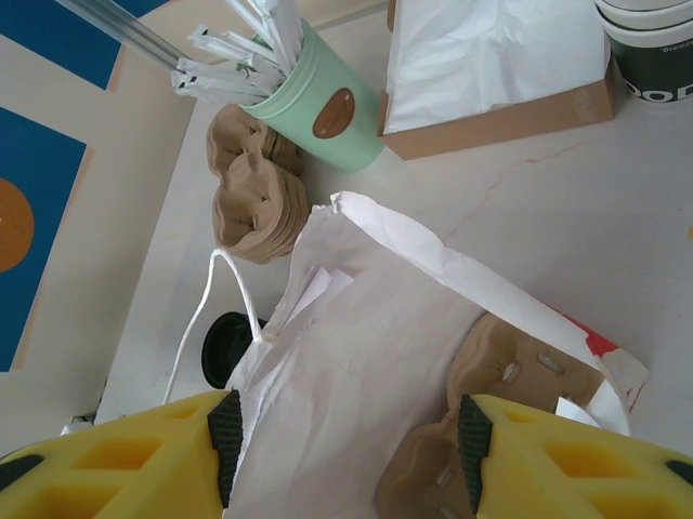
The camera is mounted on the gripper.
**How do the point at (162, 220) and the point at (171, 386) compare, which is closer to the camera?
Options: the point at (162, 220) | the point at (171, 386)**
the point at (171, 386)

**is the point at (295, 109) closer than 20cm to the camera
Options: No | Yes**
No

**What's the distance to the point at (298, 89) from the camera position?
Options: 9cm | 83cm | 40cm | 19cm**
40cm

